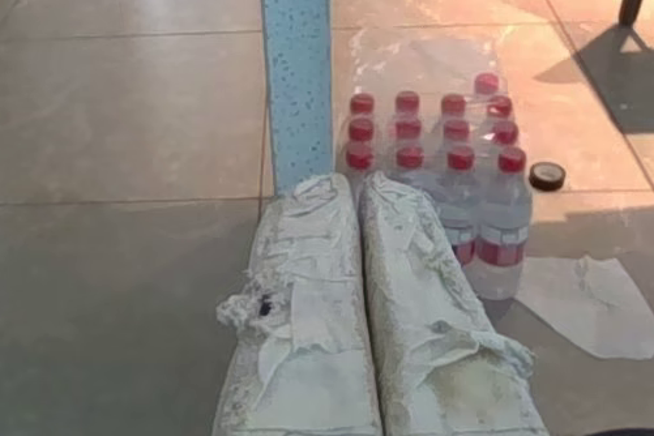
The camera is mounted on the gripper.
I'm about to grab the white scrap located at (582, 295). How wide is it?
Probably around 168mm.
